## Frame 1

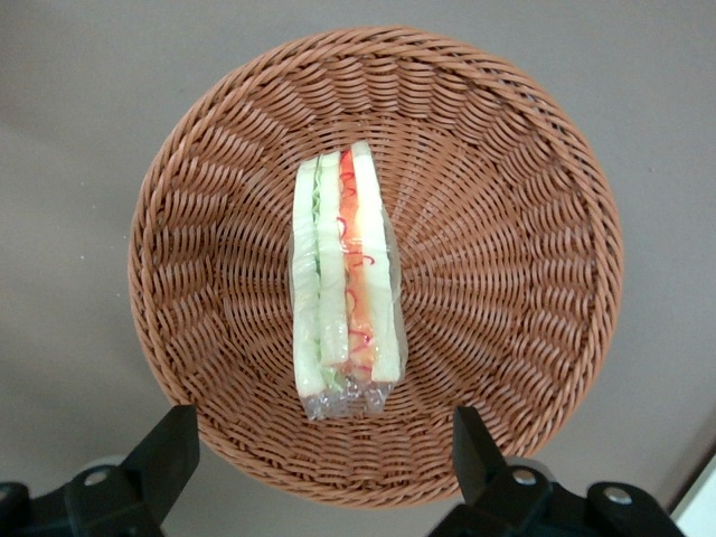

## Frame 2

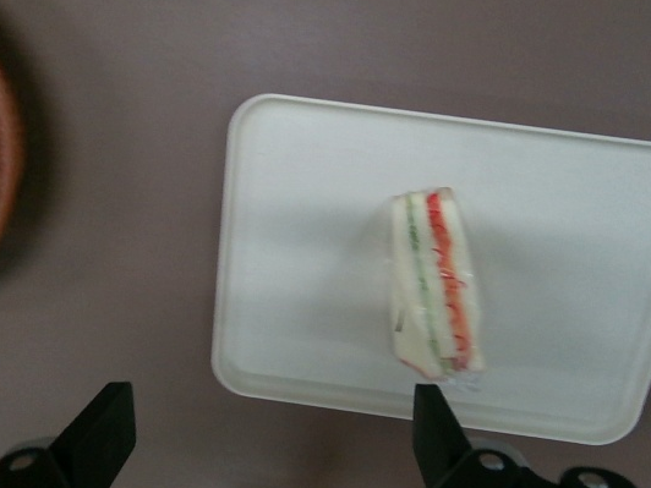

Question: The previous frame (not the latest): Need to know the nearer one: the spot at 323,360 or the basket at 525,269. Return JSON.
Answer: {"estimate": "spot at 323,360"}

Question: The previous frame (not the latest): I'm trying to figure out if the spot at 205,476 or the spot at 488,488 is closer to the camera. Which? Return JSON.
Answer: {"estimate": "spot at 488,488"}

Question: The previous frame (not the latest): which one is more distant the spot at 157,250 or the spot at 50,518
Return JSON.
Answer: {"estimate": "spot at 157,250"}

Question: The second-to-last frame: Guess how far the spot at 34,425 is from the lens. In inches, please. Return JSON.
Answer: {"estimate_in": 13.4}

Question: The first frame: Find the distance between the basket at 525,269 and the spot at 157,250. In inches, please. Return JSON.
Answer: {"estimate_in": 9.3}

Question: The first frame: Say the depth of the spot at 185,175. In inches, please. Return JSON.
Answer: {"estimate_in": 10.0}

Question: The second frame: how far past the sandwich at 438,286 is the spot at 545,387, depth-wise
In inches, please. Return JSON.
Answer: {"estimate_in": 2.6}

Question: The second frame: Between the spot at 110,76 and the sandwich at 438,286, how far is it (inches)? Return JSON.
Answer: {"estimate_in": 12.1}

